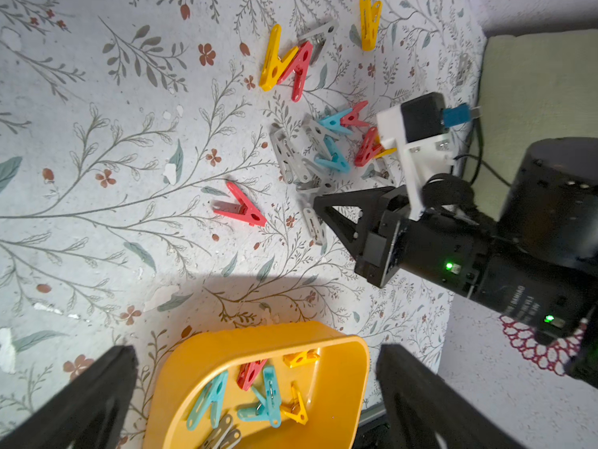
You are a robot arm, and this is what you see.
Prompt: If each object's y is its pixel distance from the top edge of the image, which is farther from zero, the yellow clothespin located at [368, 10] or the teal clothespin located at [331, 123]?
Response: The teal clothespin.

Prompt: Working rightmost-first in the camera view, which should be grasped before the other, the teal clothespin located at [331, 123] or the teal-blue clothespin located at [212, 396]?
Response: The teal clothespin.

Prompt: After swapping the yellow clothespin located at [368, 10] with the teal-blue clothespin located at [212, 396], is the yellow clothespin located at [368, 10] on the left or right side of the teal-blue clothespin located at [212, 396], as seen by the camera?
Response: Left.

